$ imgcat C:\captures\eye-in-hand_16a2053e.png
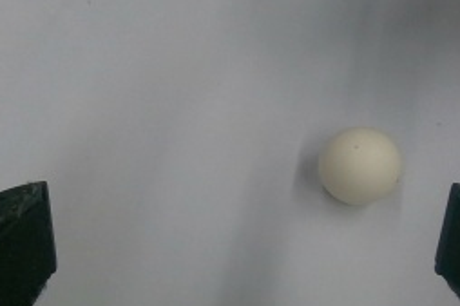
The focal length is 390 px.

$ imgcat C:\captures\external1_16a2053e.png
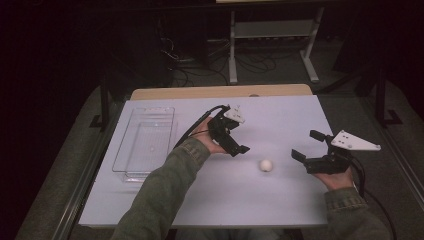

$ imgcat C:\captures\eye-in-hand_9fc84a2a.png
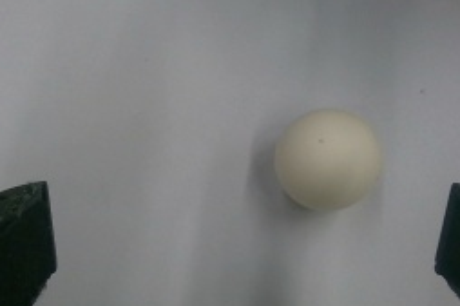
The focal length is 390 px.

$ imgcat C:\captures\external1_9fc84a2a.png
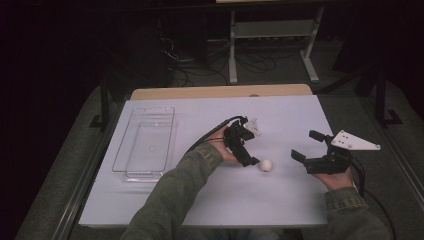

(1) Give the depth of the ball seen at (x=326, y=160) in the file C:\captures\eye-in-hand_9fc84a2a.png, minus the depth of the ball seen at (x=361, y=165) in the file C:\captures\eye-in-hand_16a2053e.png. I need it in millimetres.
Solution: -47 mm.
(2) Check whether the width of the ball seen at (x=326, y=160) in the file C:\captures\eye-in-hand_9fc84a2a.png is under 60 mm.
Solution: Yes.
